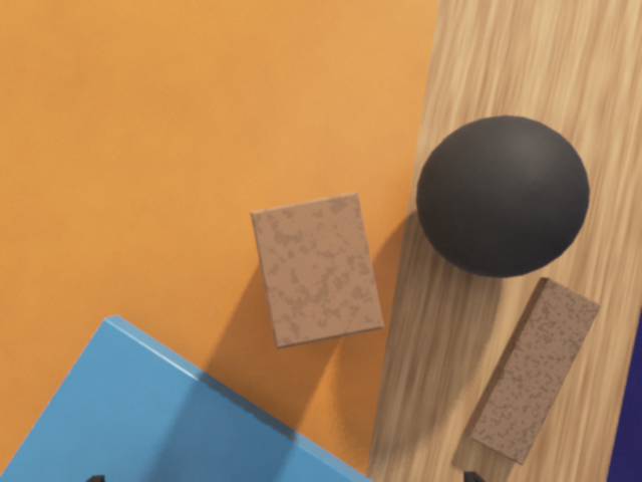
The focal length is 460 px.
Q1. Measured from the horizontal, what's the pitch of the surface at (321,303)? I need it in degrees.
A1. 0°

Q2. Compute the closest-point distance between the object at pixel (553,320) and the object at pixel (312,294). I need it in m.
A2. 0.06 m

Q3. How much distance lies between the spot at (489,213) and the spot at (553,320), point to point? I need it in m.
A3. 0.07 m

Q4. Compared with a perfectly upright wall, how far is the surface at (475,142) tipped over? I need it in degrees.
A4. 41°

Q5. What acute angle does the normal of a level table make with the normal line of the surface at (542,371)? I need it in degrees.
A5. 0°

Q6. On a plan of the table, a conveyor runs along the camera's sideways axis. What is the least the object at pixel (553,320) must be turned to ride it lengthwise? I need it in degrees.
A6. 62°

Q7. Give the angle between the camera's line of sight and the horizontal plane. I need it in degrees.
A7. 88°

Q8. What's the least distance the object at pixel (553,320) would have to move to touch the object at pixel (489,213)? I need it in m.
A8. 0.02 m

